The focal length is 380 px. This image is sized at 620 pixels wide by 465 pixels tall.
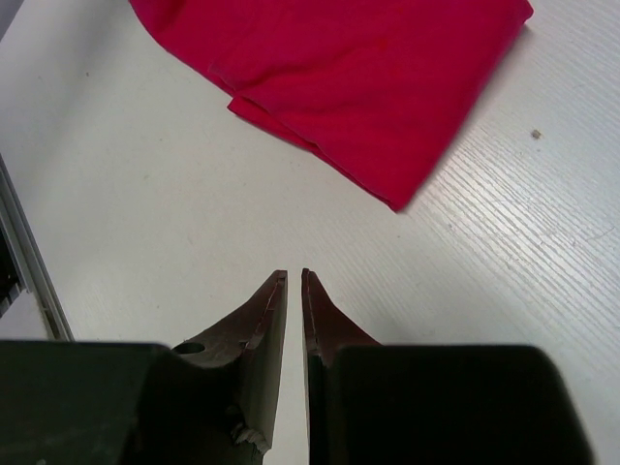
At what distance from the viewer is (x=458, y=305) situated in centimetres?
26.3

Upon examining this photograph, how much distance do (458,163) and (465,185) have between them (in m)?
0.02

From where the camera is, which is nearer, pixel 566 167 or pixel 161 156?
pixel 566 167

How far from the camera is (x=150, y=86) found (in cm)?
43.6

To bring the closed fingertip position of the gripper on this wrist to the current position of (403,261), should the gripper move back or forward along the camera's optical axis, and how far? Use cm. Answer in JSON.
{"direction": "forward", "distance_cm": 13.4}

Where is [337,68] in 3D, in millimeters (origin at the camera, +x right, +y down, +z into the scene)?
(21, -129, 286)

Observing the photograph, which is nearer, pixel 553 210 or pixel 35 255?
pixel 553 210

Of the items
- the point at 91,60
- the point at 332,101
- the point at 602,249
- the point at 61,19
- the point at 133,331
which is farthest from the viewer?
the point at 61,19

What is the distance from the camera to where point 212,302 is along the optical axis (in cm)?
36.2

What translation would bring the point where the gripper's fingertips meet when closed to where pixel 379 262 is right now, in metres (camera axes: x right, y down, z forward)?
(0.059, 0.002, 0.143)

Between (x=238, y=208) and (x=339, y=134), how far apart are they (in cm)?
12.8

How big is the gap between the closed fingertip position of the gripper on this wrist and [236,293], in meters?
0.21

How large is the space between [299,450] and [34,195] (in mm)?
496

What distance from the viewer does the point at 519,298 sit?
9.72 inches

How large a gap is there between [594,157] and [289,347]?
10.12 inches

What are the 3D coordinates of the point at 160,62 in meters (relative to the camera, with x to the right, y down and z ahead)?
(-0.173, -0.203, 0.433)

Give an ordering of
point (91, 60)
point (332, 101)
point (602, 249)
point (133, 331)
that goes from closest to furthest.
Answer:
1. point (602, 249)
2. point (332, 101)
3. point (133, 331)
4. point (91, 60)

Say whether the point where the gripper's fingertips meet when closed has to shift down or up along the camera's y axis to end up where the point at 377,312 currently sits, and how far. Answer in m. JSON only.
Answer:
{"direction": "down", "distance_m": 0.040}

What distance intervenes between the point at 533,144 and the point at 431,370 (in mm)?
271

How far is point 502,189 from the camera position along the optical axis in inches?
10.18

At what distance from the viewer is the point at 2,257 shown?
0.53 metres

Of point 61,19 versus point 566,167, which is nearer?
point 566,167

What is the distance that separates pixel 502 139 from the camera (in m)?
0.26

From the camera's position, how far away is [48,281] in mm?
489

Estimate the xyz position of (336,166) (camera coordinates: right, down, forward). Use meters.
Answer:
(0.022, -0.060, 0.314)

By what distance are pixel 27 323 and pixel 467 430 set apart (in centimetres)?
61.2

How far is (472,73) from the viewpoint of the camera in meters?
0.24
